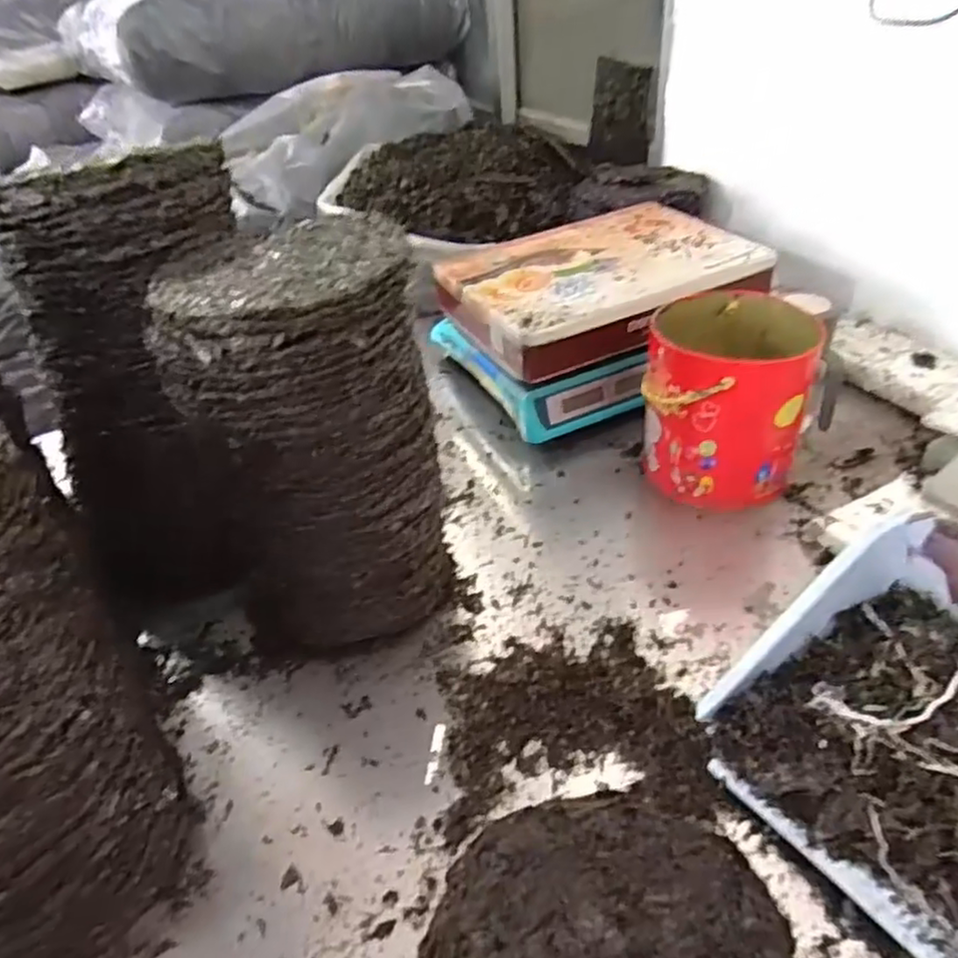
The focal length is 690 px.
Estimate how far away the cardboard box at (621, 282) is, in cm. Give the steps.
Opposite edges: (471, 337), (763, 245)
Actual size ≈ 41.5 cm
Apparent size = √((763 − 471)² + (337 − 245)²) = 306 px
Depth = focal length × actual size / apparent size = 690 × 41.5 / 306 = 93.6 cm
